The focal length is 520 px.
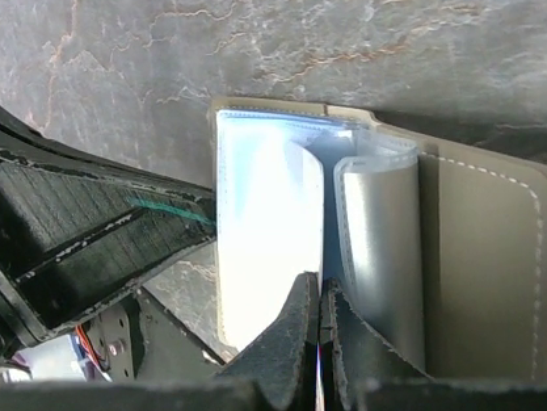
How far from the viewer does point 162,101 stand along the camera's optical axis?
0.813 ft

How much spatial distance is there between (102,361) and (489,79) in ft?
1.129

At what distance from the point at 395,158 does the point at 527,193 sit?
0.115ft

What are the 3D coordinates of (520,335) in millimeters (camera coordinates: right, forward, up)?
(58, 115, -31)

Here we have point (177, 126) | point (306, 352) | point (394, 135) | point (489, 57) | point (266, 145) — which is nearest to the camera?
point (306, 352)

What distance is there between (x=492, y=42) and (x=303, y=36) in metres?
0.066

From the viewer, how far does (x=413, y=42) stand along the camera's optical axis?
13.2 cm

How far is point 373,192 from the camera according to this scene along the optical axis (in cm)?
12.6

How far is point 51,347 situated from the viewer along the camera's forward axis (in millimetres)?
534

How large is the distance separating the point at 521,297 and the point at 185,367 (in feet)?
0.720

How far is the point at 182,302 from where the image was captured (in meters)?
0.280

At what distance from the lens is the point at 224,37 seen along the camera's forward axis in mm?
198

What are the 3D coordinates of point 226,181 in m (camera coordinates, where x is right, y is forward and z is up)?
(-0.017, 0.191, 0.008)

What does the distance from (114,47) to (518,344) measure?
0.790ft

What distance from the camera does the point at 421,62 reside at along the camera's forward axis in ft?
0.431

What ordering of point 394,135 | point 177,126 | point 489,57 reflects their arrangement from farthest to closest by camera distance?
point 177,126 > point 394,135 > point 489,57

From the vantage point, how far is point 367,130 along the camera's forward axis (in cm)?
14.5

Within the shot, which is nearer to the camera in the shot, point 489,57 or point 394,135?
point 489,57

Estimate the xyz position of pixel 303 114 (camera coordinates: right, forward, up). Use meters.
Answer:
(0.010, 0.168, 0.029)

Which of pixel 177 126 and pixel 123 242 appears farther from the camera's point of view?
pixel 177 126

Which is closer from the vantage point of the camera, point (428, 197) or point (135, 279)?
point (428, 197)

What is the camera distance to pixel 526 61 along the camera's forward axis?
0.110 m
